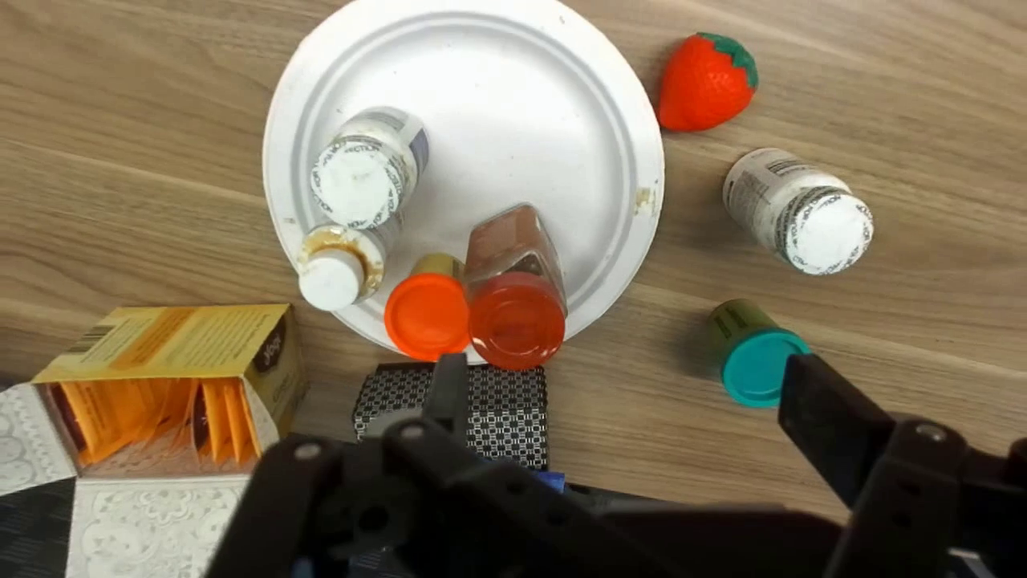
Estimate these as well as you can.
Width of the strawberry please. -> 0.045 metres
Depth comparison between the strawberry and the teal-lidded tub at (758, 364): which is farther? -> the teal-lidded tub
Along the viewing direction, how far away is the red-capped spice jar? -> 0.258 metres
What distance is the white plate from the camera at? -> 0.320 metres
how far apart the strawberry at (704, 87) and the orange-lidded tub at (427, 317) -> 0.182 metres
